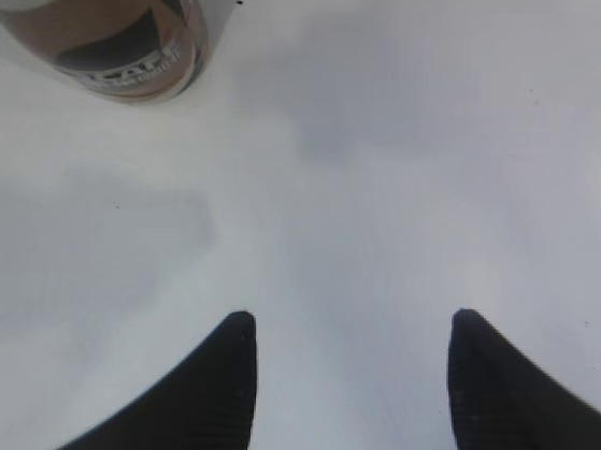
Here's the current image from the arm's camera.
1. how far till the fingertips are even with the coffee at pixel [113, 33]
5.4 centimeters.
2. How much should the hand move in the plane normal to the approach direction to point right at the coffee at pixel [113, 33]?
Left 6.6 centimeters, up 6.5 centimeters.
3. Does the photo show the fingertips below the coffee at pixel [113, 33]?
Yes.
